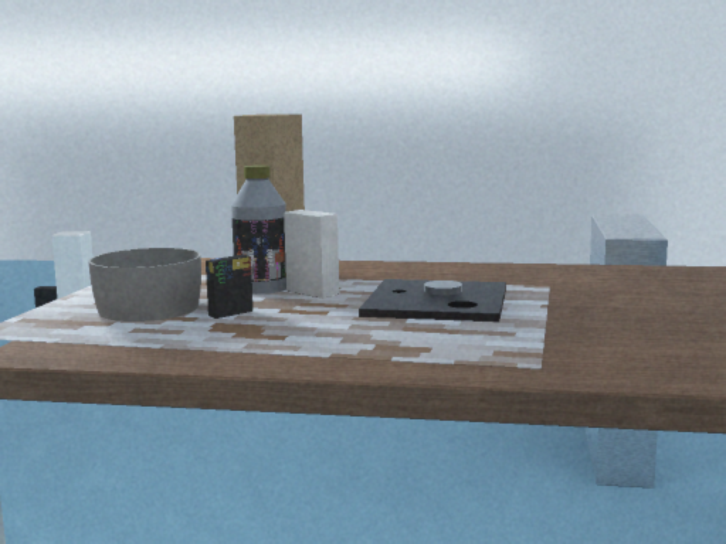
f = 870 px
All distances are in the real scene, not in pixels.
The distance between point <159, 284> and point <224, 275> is 0.07 m.
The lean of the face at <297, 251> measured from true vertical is 0 deg.
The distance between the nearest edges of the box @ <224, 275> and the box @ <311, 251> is 0.09 m.
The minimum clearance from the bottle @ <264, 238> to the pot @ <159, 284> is 0.06 m.
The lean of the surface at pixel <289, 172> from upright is 0 deg.
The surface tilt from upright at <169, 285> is 3 deg.
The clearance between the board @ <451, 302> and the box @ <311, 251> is 0.04 m.
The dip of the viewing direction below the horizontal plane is 12 deg.
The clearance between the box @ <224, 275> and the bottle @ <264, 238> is 0.07 m.
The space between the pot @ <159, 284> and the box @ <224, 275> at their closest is 0.02 m.
